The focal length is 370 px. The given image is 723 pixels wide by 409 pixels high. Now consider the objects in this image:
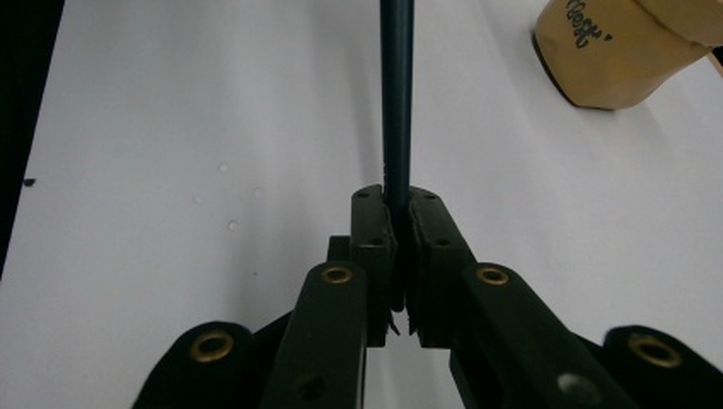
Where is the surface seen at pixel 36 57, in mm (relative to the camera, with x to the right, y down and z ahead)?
(-111, -50, 126)

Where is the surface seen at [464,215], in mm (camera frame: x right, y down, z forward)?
(45, 5, 160)

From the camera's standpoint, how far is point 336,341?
54 mm

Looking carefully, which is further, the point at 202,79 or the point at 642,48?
the point at 642,48

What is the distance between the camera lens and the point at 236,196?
0.128 m

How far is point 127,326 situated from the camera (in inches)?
3.99

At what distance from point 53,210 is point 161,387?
0.291ft

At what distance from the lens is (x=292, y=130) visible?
0.148 m

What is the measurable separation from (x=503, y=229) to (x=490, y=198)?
0.050 ft

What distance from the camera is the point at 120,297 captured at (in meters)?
0.104

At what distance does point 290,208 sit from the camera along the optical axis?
0.134m

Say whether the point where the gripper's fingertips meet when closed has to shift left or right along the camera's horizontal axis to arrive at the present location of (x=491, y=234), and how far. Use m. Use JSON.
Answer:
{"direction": "right", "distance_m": 0.048}

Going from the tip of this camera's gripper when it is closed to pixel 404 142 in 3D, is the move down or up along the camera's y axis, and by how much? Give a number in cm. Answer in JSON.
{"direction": "up", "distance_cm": 2.0}

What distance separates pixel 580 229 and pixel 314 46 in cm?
15.7

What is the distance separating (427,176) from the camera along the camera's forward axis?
162mm

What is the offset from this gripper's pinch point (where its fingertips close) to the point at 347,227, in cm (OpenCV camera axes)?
(-1.4, 0.2, 2.6)

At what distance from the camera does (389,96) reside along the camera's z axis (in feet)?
0.251

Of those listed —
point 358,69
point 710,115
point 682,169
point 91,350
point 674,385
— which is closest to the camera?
point 674,385

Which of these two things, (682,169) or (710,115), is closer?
(682,169)

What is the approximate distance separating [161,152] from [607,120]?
25.7 cm

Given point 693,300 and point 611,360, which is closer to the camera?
point 611,360

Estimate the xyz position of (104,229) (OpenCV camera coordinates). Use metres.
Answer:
(-0.076, 0.007, 0.110)

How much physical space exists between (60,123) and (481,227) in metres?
0.159

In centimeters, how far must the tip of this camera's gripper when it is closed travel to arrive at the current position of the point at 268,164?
5.5

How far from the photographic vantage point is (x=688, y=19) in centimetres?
17.7

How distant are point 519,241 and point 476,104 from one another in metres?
0.077

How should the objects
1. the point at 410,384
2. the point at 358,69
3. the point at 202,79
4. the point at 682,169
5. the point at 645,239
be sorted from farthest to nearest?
the point at 682,169 → the point at 645,239 → the point at 358,69 → the point at 202,79 → the point at 410,384
